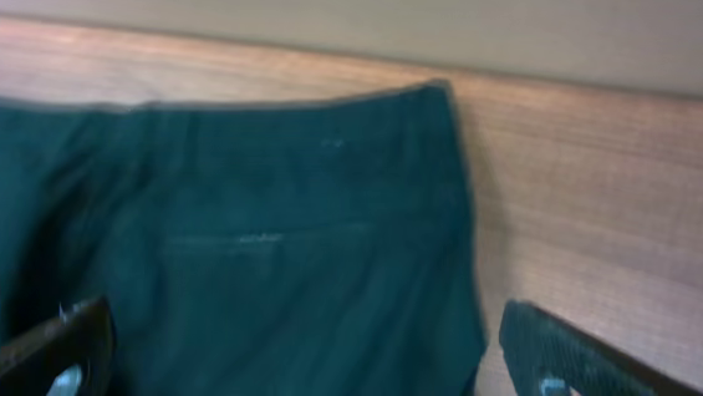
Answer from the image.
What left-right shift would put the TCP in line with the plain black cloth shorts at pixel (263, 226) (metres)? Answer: 0.034 m to the left
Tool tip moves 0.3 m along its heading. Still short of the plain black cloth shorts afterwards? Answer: No
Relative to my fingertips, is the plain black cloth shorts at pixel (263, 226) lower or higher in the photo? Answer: Higher
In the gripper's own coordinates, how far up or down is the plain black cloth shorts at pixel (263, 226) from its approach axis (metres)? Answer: 0.065 m down
